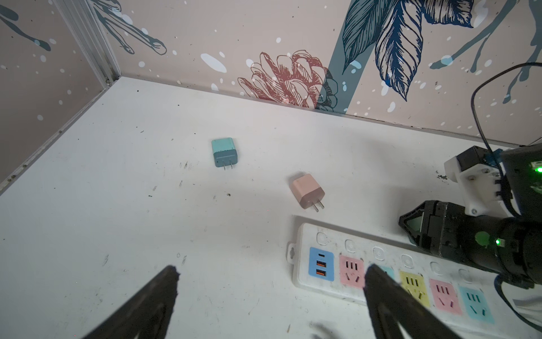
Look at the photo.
Input: Does the teal plug @ (224, 151) appear to the left or to the right of the pink plug @ (306, 191) in the frame?
Output: left
Input: Given that the strip @ (350, 270) won't move, must the teal plug @ (224, 151) go left or right to reach it?
Output: right
Input: Is the teal plug @ (224, 151) narrow enough for the fingers, given they open to 90 mm?
Output: Yes.
Input: is the teal plug @ (224, 151) down or up from the strip @ (350, 270) in the frame
Output: up
